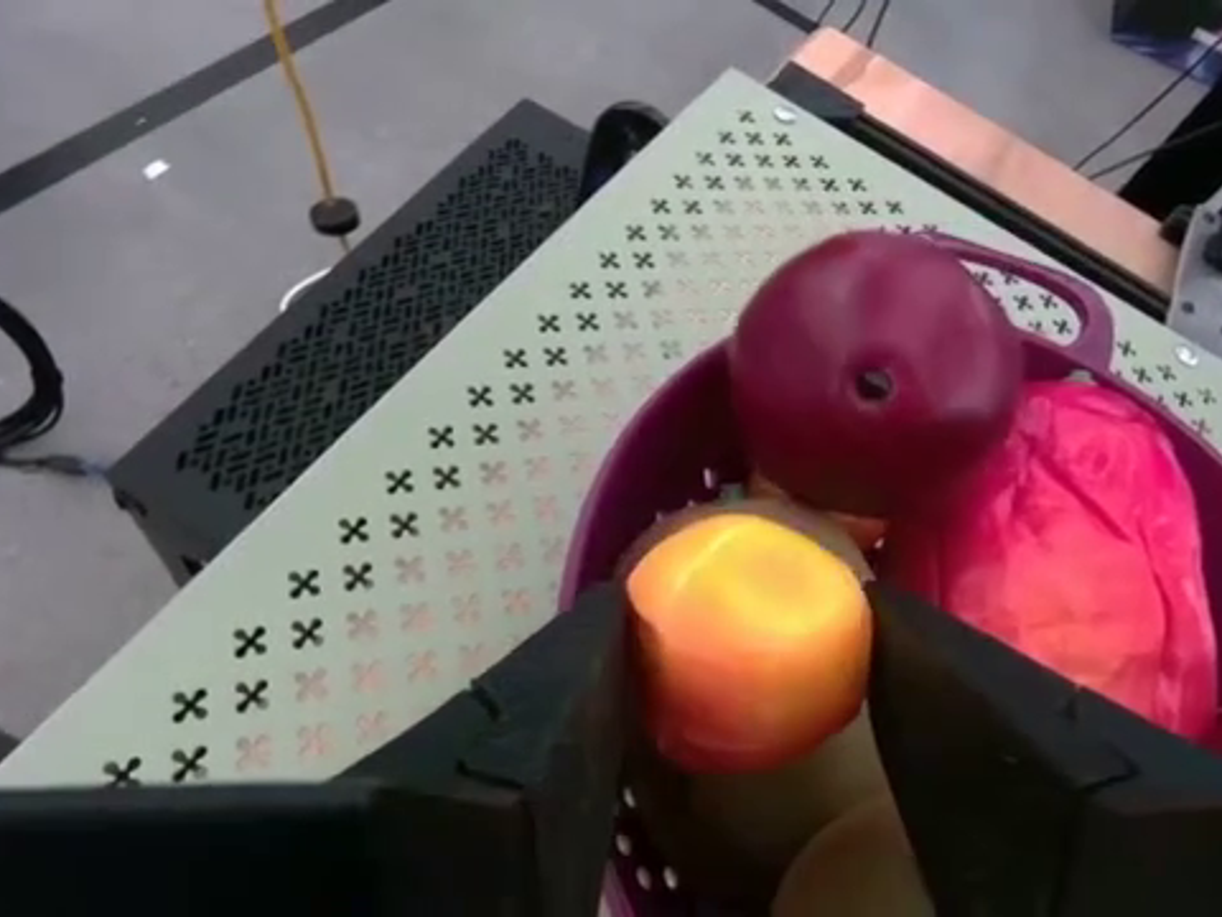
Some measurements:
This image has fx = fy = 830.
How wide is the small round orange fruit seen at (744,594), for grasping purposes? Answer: About 2.7 cm, judging by the image.
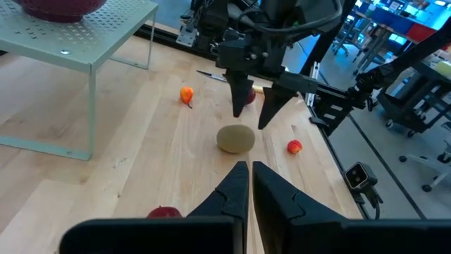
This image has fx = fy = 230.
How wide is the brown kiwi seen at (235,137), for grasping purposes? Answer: About 7.1 cm, judging by the image.
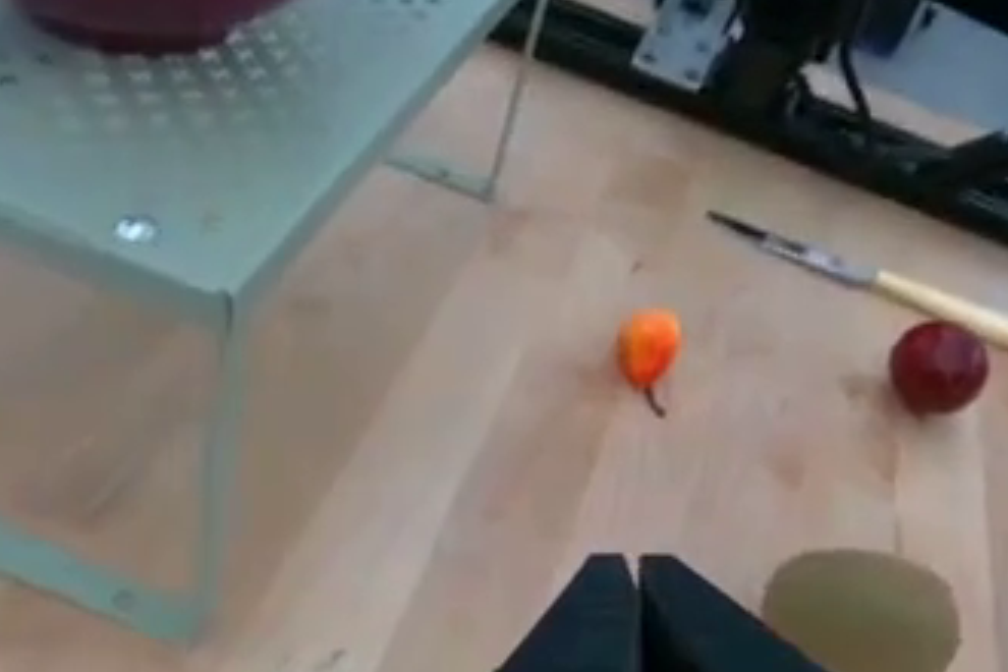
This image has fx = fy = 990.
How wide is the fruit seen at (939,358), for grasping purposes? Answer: About 4.7 cm, judging by the image.
